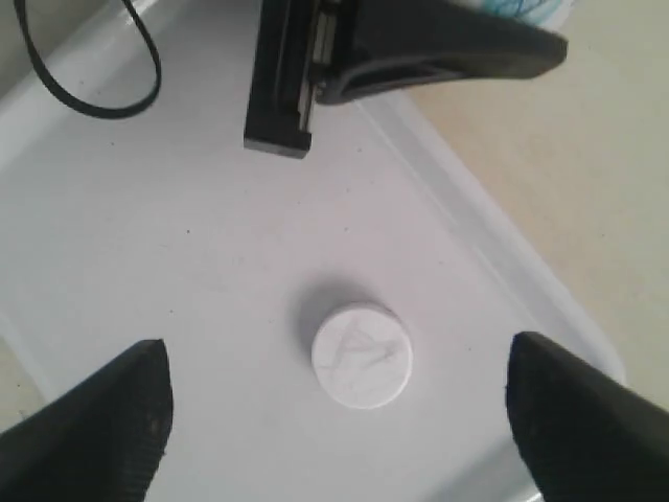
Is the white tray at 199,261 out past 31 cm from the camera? no
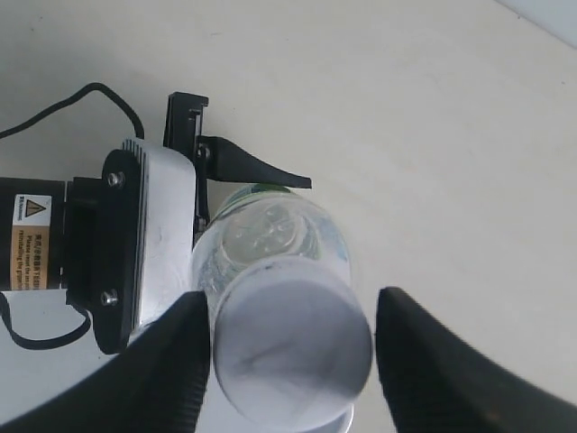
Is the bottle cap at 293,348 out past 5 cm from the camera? yes
